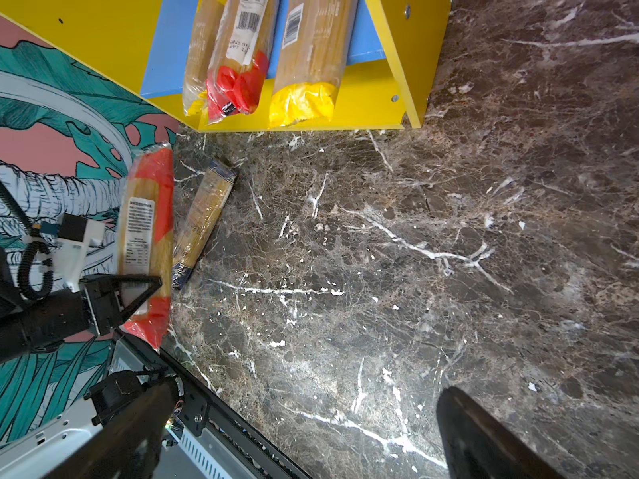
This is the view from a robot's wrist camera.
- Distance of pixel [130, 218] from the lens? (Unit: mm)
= 374
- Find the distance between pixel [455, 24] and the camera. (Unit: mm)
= 383
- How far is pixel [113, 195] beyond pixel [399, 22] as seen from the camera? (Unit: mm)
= 378
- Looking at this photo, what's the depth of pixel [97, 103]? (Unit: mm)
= 578
